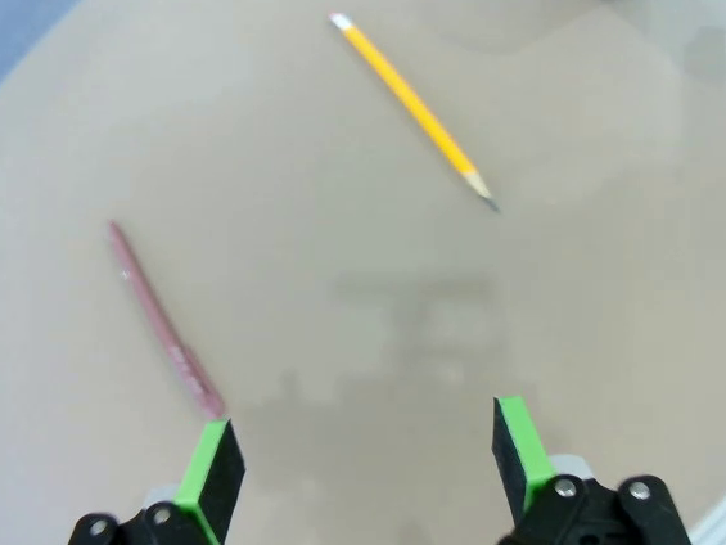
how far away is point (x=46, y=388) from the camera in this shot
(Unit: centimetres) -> 26.5
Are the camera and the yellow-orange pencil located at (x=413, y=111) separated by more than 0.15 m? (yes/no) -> Yes.
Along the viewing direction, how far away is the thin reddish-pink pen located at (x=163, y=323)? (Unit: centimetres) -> 25.7
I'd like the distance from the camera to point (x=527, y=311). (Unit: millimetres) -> 236
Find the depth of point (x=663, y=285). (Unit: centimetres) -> 22.8
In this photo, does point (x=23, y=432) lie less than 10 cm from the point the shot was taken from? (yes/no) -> No.
